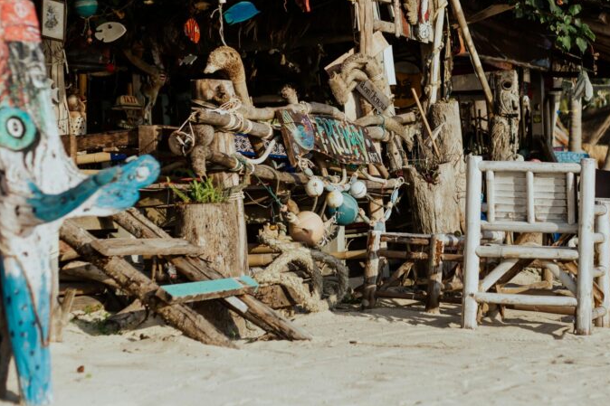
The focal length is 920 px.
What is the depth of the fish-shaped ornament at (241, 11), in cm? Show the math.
Edges: (223, 18), (256, 7)
Real span ≈ 31.2 cm
Apparent span = √((256 − 223)² + (18 − 7)²) = 35 px
Distance = focal length × real span ÷ apparent span = 920 × 31.2 ÷ 35 = 820.1 cm
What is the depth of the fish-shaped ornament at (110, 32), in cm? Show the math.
Edges: (94, 32), (126, 32)
Real span ≈ 31.9 cm
Apparent span = 126 − 94 = 32 px
Distance = focal length × real span ÷ apparent span = 920 × 31.9 ÷ 32 = 917.1 cm
